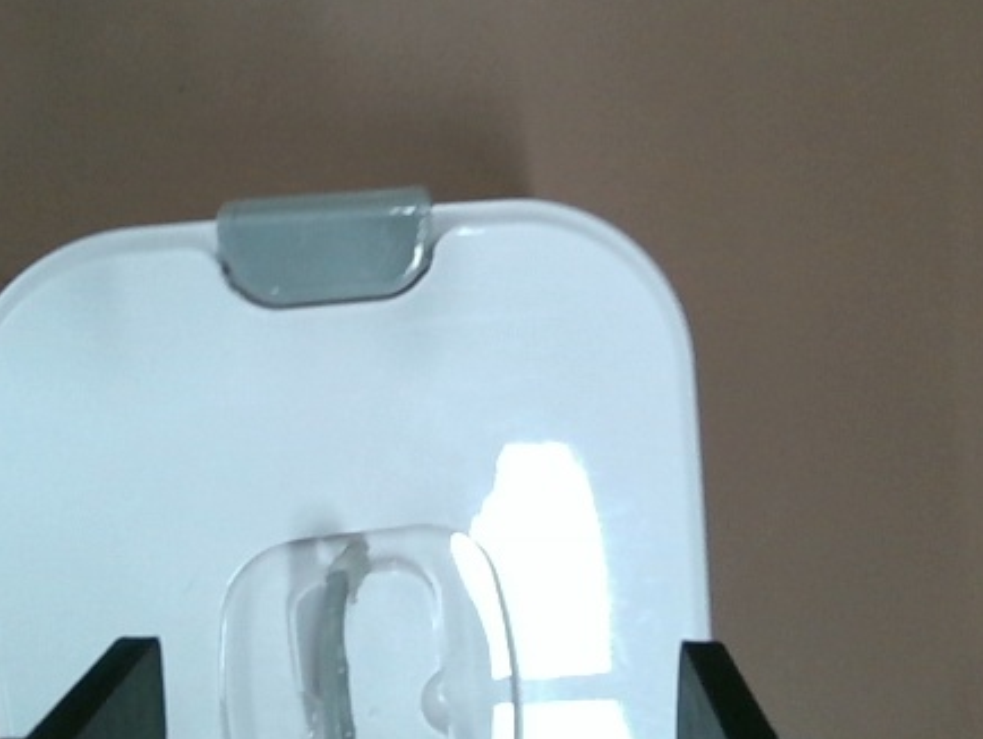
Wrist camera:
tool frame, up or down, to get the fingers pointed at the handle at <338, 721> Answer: Down.
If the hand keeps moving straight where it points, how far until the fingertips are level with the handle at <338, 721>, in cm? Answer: 11.7 cm.
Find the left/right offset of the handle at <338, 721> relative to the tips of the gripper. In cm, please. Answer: Left 3.5 cm.
